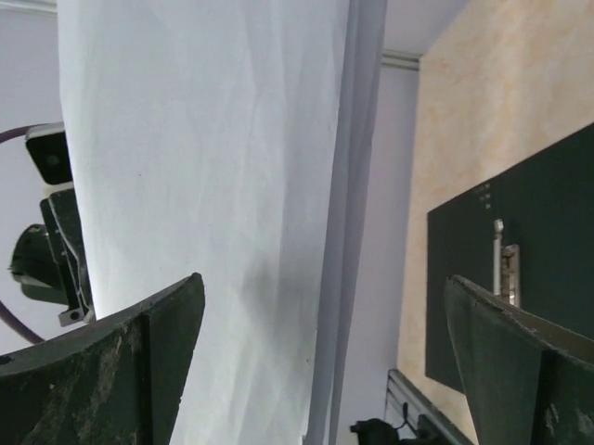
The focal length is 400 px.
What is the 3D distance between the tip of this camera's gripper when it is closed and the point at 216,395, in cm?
7.0

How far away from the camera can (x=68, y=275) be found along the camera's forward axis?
1.020 ft

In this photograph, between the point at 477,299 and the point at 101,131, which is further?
the point at 101,131

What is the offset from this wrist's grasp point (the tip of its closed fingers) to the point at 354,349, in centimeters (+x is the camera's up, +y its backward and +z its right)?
(-26.9, -76.3, 12.2)

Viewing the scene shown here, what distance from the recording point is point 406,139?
36.64 inches

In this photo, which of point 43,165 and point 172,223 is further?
point 43,165

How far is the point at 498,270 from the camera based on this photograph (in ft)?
1.650

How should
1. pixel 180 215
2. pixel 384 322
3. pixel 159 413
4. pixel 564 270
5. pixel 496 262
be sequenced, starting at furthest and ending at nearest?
pixel 384 322 → pixel 496 262 → pixel 564 270 → pixel 180 215 → pixel 159 413

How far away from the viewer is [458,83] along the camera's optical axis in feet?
2.241

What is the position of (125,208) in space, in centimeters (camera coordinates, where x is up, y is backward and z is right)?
(0.6, -18.6, -7.6)

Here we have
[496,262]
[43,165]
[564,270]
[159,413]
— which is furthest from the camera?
[496,262]

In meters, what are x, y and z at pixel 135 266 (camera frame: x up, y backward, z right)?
(-0.020, -0.185, -0.071)

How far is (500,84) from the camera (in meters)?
0.543

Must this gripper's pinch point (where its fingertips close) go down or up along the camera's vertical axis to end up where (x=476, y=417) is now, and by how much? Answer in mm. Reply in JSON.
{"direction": "down", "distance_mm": 36}

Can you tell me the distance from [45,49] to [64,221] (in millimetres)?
807

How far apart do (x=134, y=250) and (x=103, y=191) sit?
0.102ft

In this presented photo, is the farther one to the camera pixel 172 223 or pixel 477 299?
pixel 172 223

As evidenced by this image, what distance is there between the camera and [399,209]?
918mm

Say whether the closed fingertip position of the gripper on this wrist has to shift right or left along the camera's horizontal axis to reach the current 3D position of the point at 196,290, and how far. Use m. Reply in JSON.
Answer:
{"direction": "left", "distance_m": 0.044}

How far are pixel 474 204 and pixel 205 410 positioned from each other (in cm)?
52.8

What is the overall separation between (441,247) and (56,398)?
2.248 ft

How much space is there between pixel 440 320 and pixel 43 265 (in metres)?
0.568

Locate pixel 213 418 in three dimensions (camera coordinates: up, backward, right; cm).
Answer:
(-8.2, -17.0, -3.4)

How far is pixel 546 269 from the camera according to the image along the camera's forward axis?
41.4cm

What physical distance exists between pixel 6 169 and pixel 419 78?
905 millimetres

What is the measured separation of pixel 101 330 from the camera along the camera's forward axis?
0.095m

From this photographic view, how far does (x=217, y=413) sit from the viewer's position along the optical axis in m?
0.169
